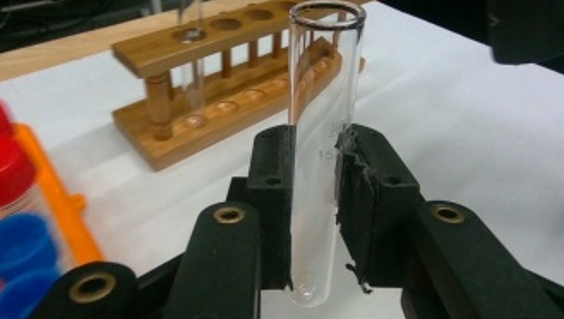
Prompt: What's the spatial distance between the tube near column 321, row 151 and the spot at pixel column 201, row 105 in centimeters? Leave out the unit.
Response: 21.6

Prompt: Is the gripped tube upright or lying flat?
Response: upright

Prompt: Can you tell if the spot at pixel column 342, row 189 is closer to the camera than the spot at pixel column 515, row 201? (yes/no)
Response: yes

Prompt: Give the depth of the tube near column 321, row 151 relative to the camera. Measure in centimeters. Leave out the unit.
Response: 7.6

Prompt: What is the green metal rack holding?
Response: The rack is brown wood, and it holds a glass tube.

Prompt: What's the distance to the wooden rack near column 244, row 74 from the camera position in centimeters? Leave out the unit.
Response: 34.2

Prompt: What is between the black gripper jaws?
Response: a clear glass test tube

